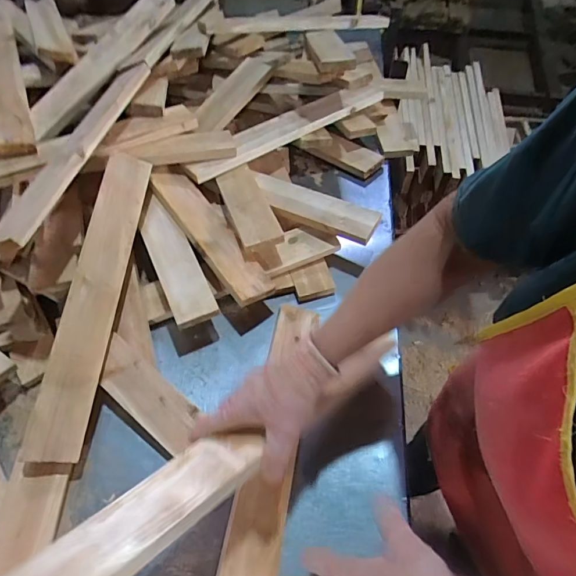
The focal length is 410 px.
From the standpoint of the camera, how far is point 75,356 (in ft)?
1.932

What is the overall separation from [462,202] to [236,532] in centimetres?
45.2

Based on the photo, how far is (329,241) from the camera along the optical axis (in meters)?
0.762

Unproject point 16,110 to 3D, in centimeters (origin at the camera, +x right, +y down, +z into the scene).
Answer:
(-48.2, -31.3, 74.8)

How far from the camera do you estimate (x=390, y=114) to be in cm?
106.3

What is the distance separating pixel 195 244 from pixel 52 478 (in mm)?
411

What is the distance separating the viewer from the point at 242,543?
477 millimetres

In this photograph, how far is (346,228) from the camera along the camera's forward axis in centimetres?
73.4

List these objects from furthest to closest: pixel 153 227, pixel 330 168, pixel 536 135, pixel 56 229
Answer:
pixel 330 168, pixel 153 227, pixel 56 229, pixel 536 135

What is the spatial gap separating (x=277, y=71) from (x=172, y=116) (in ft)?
0.885

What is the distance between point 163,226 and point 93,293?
17.8cm

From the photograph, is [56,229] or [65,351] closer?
[65,351]

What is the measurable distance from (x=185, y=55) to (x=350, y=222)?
0.562m

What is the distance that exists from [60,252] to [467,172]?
1.000 metres

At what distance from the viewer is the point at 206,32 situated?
1040mm

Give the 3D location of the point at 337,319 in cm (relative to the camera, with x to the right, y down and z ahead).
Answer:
(5.4, 3.5, 44.5)

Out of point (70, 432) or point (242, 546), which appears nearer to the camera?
point (242, 546)

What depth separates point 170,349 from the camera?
68.7 centimetres

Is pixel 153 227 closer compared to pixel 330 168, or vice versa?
pixel 153 227

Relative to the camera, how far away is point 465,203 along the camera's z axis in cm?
37.1

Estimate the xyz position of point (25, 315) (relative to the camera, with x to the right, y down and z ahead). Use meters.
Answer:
(-0.433, 0.046, 0.677)

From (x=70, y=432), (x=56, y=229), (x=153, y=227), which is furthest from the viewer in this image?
(x=153, y=227)

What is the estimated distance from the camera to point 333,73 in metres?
0.849
